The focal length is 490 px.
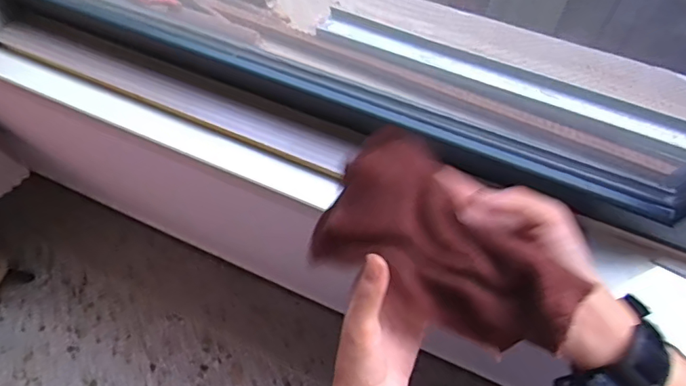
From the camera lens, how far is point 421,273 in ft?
1.02

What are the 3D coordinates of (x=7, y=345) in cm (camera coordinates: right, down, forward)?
(-98.2, 44.8, 143.2)

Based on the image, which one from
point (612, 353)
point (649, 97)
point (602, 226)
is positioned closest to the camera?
point (612, 353)

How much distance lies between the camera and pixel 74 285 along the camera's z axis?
1.49 meters

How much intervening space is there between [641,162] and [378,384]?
492 millimetres

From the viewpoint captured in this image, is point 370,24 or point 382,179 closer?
point 382,179

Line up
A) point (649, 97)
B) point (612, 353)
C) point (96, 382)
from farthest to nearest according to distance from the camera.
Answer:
1. point (96, 382)
2. point (649, 97)
3. point (612, 353)

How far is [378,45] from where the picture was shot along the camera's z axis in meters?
0.72

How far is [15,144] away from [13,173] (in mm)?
103

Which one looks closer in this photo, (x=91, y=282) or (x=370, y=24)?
(x=370, y=24)

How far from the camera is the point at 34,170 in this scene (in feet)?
4.47

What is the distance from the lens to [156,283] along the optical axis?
4.827 feet

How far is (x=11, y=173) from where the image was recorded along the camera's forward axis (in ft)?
3.93

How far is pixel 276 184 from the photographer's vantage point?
63.7 cm

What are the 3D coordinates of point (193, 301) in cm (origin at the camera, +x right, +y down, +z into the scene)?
(-44.5, 32.2, 145.7)

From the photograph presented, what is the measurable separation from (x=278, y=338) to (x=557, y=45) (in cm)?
106.1

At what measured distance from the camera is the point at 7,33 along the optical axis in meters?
0.73

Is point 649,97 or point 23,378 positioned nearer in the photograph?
point 649,97

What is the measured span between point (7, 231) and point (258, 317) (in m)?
0.79

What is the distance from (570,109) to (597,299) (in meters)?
0.42

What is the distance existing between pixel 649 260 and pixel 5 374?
64.00 inches

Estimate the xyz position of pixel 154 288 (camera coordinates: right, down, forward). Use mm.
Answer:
(-564, 285, 1466)

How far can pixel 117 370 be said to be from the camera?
139.9 centimetres
